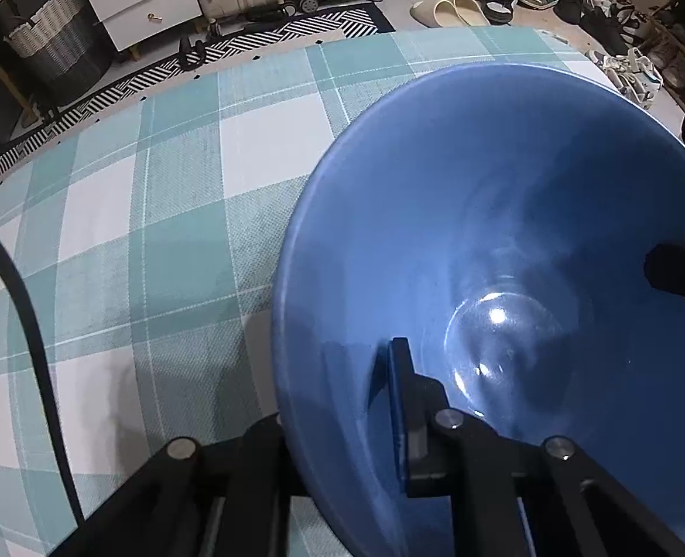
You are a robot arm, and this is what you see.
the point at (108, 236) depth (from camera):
212 millimetres
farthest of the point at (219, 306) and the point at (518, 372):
The point at (219, 306)
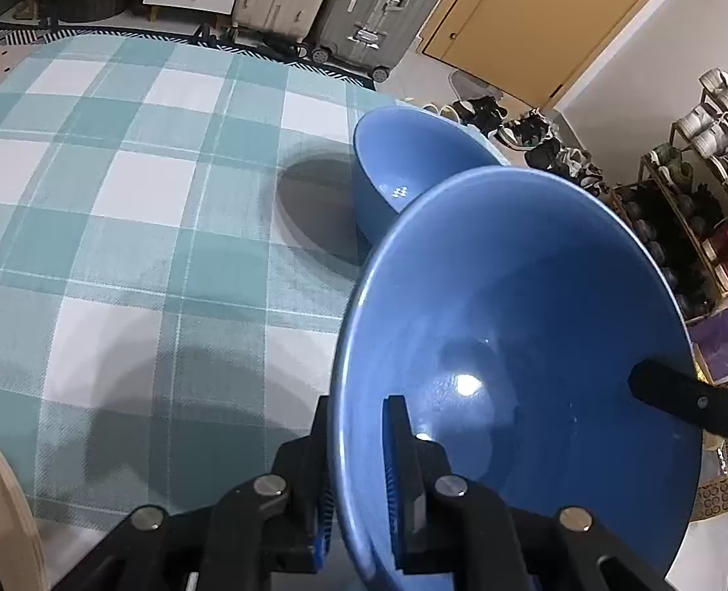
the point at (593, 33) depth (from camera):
1594 millimetres
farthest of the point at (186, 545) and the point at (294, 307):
The point at (294, 307)
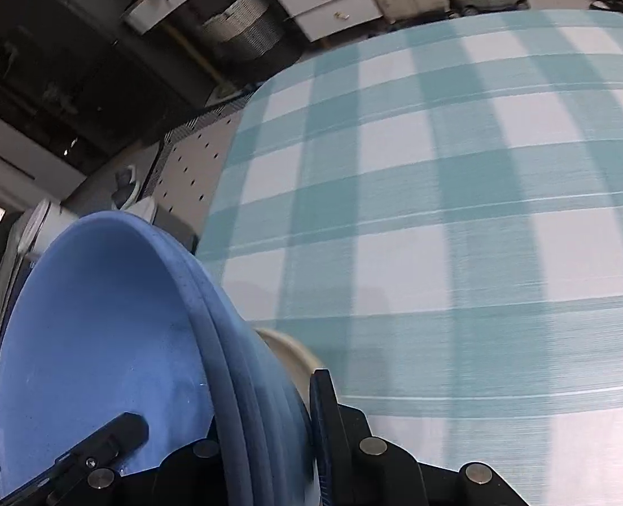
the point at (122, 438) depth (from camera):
133 millimetres
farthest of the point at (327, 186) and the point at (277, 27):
The point at (277, 27)
